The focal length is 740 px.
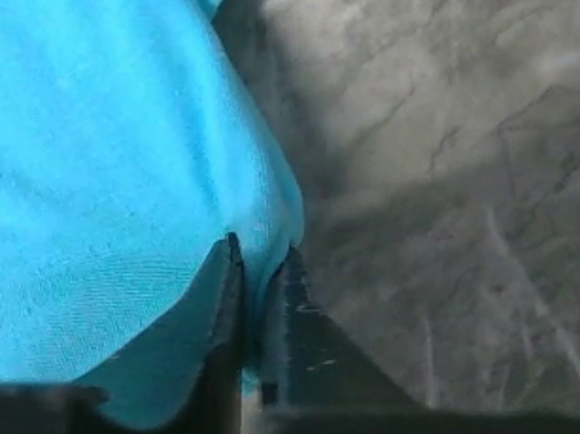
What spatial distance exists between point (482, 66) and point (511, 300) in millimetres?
47

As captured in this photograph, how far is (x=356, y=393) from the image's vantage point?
79 mm

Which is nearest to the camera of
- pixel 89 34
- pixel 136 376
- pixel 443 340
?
pixel 136 376

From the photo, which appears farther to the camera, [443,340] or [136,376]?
[443,340]

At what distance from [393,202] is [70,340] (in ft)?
0.24

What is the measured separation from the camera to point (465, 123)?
0.456ft

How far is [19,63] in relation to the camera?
140 millimetres

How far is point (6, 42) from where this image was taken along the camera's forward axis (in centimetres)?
13.9

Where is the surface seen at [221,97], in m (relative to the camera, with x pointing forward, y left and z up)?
(0.133, 0.012, 0.022)

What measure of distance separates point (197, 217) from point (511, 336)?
0.07 m

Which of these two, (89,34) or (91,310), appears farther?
(91,310)

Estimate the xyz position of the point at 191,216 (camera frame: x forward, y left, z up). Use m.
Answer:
(0.145, 0.019, 0.000)

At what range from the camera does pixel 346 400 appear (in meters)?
0.08

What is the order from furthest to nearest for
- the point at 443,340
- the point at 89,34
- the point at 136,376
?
1. the point at 443,340
2. the point at 89,34
3. the point at 136,376

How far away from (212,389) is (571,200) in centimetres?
8.6

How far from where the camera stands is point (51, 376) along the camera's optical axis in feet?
0.53

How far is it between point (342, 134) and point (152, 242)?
4.4 cm

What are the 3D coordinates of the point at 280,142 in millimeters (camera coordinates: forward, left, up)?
(150, 2, 15)

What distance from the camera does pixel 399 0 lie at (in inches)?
5.31

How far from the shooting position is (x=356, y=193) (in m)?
0.15

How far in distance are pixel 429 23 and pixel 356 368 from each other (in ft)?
0.24

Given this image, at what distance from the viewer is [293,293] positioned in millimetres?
114

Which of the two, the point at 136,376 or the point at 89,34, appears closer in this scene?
the point at 136,376
